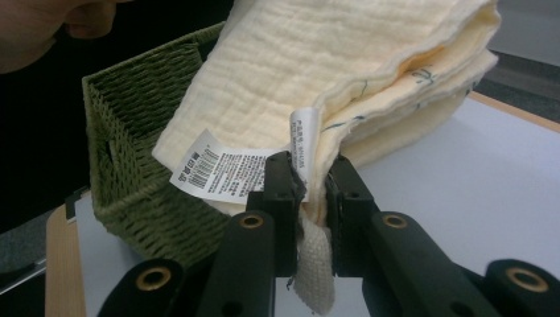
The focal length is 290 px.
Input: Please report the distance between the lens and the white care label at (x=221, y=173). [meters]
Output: Approx. 0.139 m.
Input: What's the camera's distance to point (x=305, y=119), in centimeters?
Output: Approx. 9.9 cm.
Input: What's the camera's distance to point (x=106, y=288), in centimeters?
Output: Approx. 27.5 cm.
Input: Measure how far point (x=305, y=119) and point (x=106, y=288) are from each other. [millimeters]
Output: Approx. 285 mm.
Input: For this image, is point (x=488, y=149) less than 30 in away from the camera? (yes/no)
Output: Yes.
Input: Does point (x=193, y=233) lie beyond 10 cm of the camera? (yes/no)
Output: Yes.
